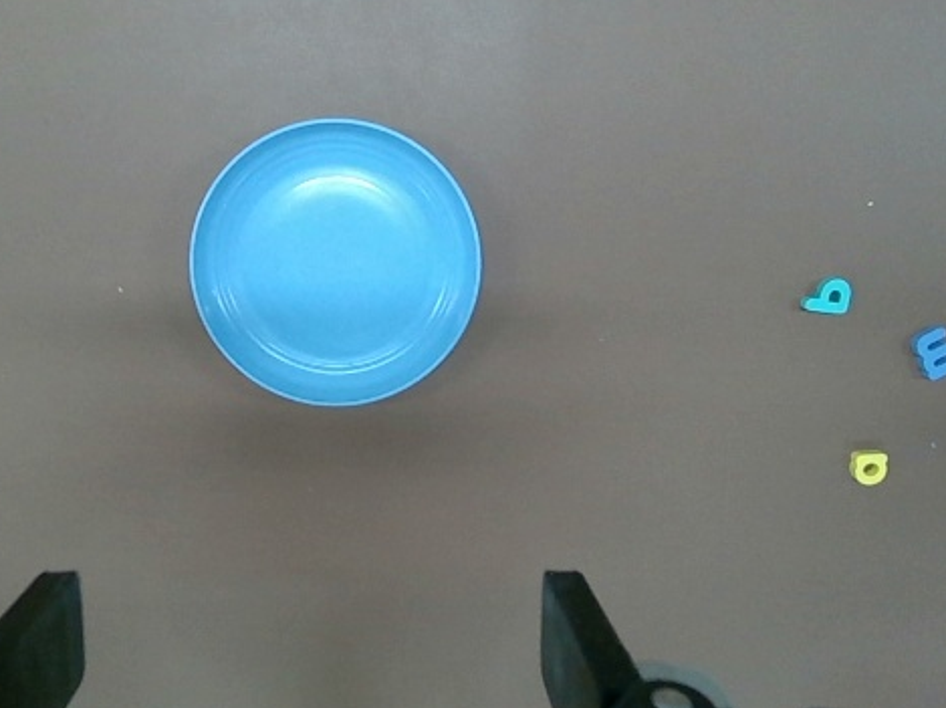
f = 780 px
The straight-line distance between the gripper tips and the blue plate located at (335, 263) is 39.5 cm.
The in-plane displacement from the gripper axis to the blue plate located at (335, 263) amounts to 1.0 cm left and 4.9 cm up.
